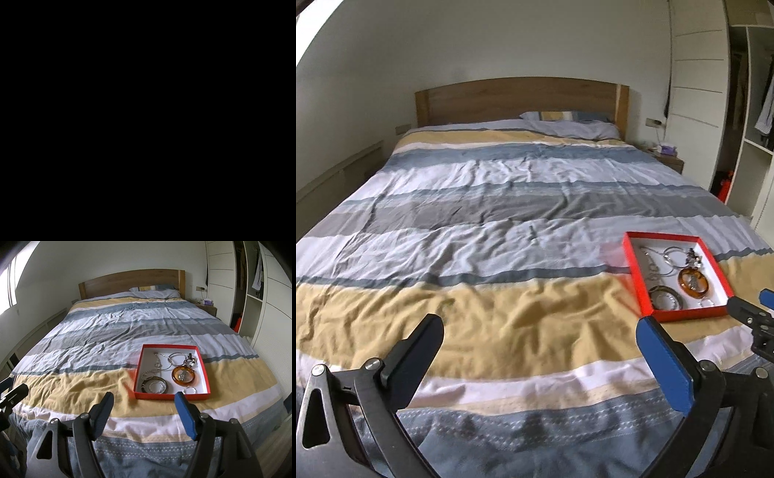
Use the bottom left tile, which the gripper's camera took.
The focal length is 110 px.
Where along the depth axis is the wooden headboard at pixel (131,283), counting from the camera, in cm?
In this image, the depth of the wooden headboard at pixel (131,283) is roughly 147.5 cm.
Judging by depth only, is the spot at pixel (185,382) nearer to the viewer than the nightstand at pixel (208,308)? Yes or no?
yes
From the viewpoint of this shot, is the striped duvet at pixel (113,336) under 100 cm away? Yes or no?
yes
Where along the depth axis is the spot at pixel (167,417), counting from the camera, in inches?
Along the camera's viewing axis, the spot at pixel (167,417) is 9.4 in out.
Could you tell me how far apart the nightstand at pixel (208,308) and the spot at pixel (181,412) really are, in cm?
The real-world distance between the nightstand at pixel (208,308) and the spot at pixel (181,412) is approximately 194.3 cm.
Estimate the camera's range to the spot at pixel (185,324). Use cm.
Along the camera's viewing axis, the spot at pixel (185,324) is 61.9 cm out.
